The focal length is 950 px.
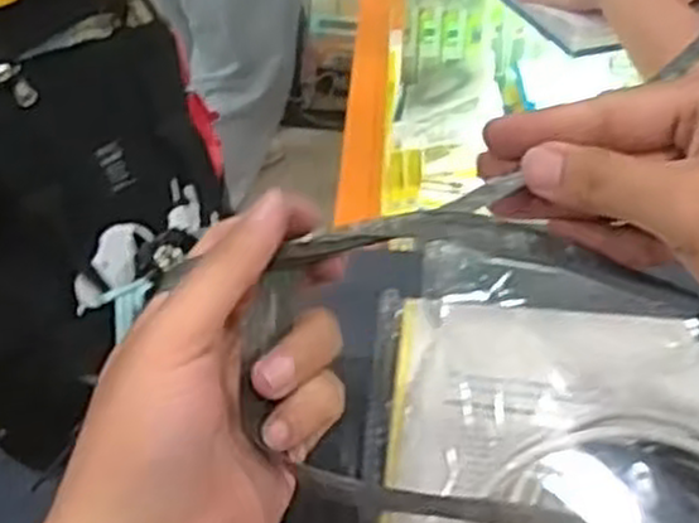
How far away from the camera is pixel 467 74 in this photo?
132.4 centimetres

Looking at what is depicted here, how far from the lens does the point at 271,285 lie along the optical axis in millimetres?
352

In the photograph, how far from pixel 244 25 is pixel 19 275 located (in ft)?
4.63

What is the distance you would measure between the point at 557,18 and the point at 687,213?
30.21 inches

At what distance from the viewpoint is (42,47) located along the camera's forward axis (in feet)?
2.49

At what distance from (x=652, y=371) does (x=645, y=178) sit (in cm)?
17.1

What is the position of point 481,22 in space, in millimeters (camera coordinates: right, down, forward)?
(190, -346, 1330)

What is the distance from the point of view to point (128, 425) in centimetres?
29.8

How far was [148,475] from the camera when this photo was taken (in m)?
0.29

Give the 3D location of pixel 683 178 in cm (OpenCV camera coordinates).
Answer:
(10.2, -2.6, 28.5)

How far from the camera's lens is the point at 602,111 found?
316 mm

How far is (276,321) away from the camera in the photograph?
0.35 metres

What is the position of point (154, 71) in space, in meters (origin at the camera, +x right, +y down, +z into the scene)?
(-0.162, -0.159, 0.781)

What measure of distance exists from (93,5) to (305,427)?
1.916 ft

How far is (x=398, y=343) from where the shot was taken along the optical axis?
0.43m

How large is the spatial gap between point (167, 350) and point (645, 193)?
0.16 meters

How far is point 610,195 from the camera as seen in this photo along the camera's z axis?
1.002ft
